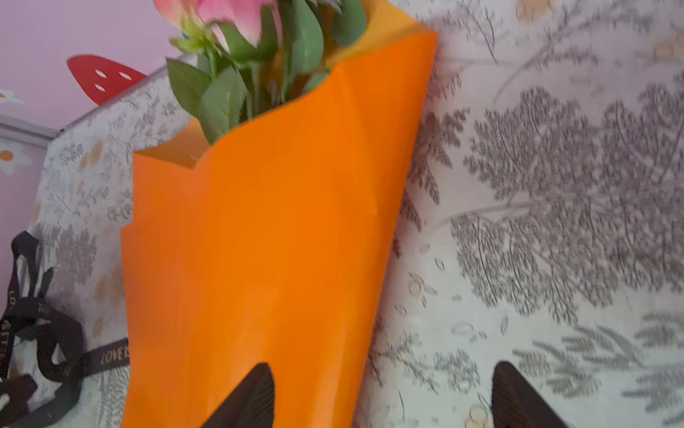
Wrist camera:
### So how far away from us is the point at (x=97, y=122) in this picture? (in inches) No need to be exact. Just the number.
22

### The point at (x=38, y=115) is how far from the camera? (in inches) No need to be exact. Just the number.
26

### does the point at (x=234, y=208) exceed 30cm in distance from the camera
No.

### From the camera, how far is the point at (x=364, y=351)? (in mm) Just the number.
174

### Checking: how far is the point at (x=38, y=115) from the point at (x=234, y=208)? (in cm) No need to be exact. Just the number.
65

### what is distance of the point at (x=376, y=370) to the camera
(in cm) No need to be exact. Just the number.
20

